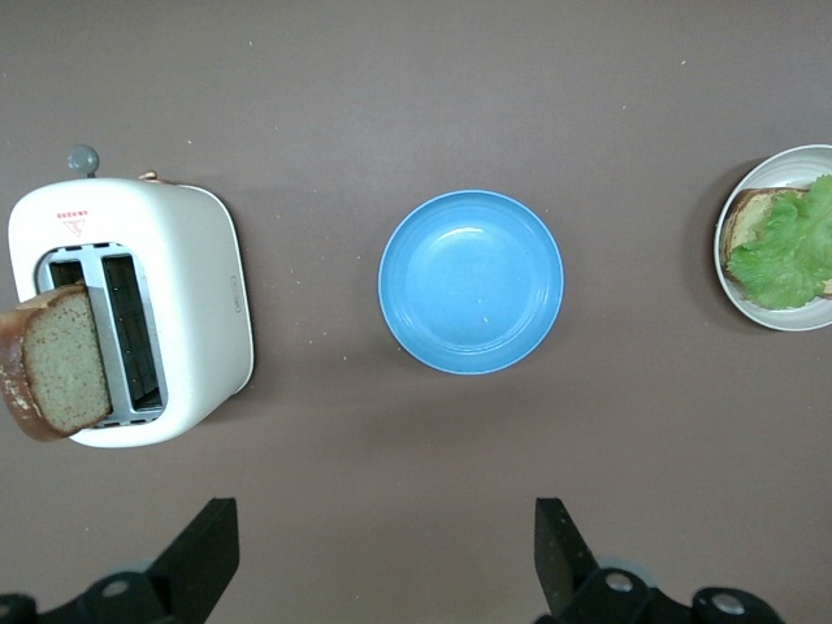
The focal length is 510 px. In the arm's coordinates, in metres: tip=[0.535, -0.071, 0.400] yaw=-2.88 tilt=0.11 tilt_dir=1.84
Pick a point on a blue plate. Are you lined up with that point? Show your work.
Blue plate: at (472, 267)
Spot straight below the gripper: (410, 301)
Gap right in the image ≈ 0.069 m
Gap up in the image ≈ 0.036 m
Image right, in the arm's axes = (cos(yaw), sin(yaw)) = (cos(-2.88), sin(-2.88)) = (-0.966, -0.259)
Image up, in the arm's axes = (-sin(yaw), cos(yaw)) = (0.259, -0.966)
Move = gap right × image right + gap up × image up = 0.069 × (-0.966, -0.259) + 0.036 × (0.259, -0.966) = (-0.057, -0.053) m
Target = tip + move = (0.535, -0.071) + (-0.057, -0.053) = (0.478, -0.124) m
Distance to move = √((-0.057)² + (-0.053)²) = 0.078 m
Lined up (within 0.02 m)? 0.078 ≥ 0.02, so no
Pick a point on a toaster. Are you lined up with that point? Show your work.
Toaster: at (151, 246)
Spot straight below the gripper: (410, 301)
Gap right in the image ≈ -0.198 m
Gap up in the image ≈ 0.075 m
Image right, in the arm's axes = (cos(yaw), sin(yaw)) = (cos(-2.88), sin(-2.88)) = (-0.966, -0.259)
Image up, in the arm's axes = (-sin(yaw), cos(yaw)) = (0.259, -0.966)
Move = gap right × image right + gap up × image up = -0.198 × (-0.966, -0.259) + 0.075 × (0.259, -0.966) = (0.211, -0.021) m
Target = tip + move = (0.535, -0.071) + (0.211, -0.021) = (0.746, -0.092) m
Distance to move = √(0.211² + (-0.021)²) = 0.212 m
Lined up (within 0.02 m)? 0.212 ≥ 0.02, so no
